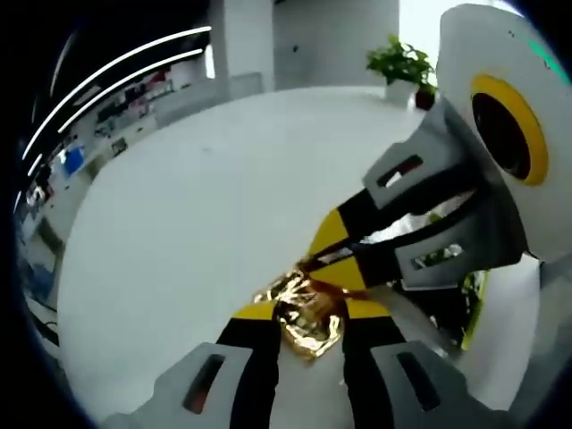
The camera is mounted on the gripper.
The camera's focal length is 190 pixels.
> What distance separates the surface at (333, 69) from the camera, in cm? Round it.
186cm
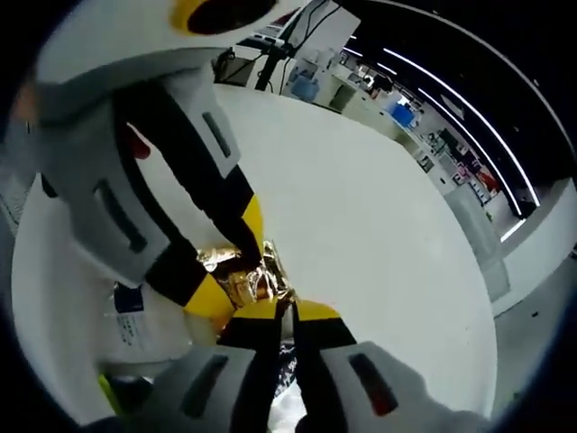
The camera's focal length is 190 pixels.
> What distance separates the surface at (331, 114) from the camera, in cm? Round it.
48cm
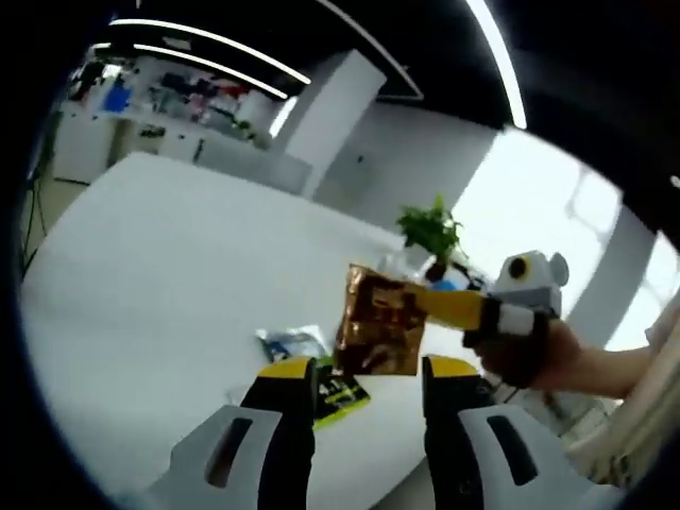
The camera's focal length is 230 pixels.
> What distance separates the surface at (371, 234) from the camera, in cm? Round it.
135cm
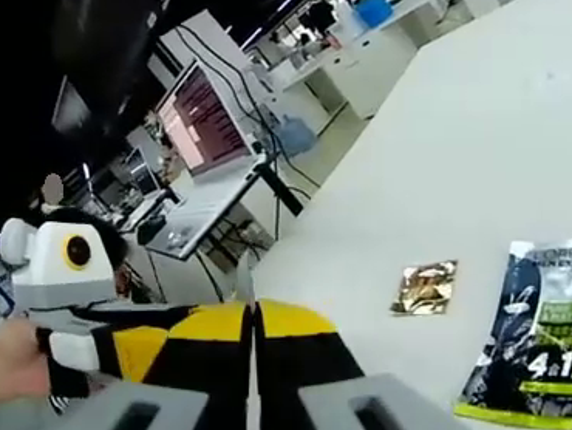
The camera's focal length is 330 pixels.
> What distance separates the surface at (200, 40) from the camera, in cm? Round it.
389cm
